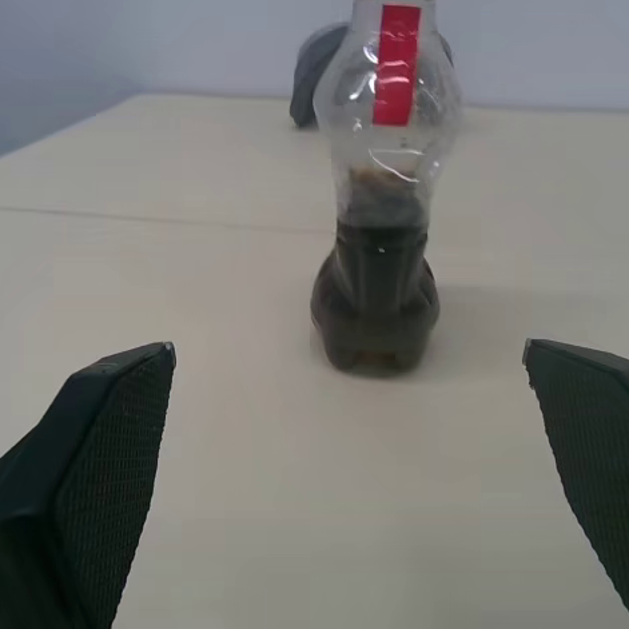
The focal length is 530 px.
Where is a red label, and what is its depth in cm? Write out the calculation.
Position in the image: (399, 20)
Edge pixels: (378, 64), (414, 67)
Apparent size = sqrt((414 - 378)^2 + (67 - 64)^2) = 36 px
True size: about 1.1 cm
Distance = focal length * true size / apparent size = 530 * 1.1 / 36 = 16.2 cm
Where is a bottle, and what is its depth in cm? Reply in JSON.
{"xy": [387, 95], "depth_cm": 16.8}
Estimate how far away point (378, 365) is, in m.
0.241
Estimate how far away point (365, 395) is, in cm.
22.6
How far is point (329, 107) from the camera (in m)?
0.176
